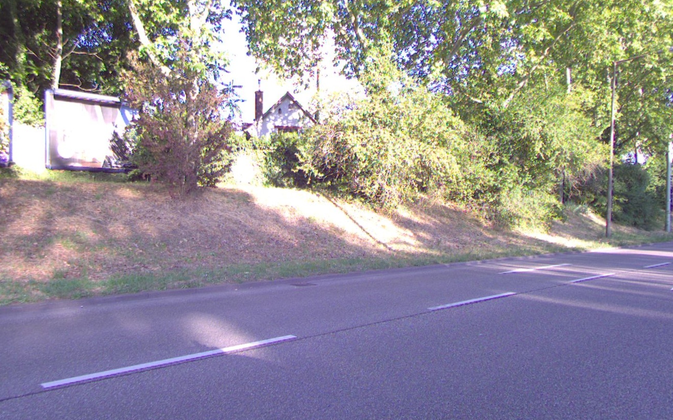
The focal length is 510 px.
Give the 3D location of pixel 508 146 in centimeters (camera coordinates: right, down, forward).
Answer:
(898, -322, 2850)

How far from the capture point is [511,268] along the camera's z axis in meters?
15.0

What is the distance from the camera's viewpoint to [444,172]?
19.3 m

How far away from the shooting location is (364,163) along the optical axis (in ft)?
61.0

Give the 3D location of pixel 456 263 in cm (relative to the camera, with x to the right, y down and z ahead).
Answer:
(366, 160, 1641)

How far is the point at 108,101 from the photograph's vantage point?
63.5ft

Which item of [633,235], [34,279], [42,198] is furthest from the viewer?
[633,235]

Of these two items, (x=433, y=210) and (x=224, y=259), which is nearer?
(x=224, y=259)

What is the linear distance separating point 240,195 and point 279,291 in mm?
8509

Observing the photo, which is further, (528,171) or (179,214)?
(528,171)

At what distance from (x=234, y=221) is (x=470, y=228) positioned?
1261 cm

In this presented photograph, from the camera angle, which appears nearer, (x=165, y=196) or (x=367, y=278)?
(x=367, y=278)

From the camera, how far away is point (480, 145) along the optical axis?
91.9 feet

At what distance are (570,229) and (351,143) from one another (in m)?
17.8

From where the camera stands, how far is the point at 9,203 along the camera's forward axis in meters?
11.9

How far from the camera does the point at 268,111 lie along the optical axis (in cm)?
3475

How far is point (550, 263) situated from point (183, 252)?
1125cm

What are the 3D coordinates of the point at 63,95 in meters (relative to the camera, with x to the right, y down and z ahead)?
(-10.24, -4.16, 18.13)

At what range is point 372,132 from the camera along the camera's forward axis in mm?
19842

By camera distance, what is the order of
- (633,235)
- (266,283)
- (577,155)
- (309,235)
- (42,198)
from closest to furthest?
(266,283)
(42,198)
(309,235)
(577,155)
(633,235)

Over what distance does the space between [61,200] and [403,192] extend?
12.6 metres

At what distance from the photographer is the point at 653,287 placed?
1173 cm

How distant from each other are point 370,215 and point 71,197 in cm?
1135
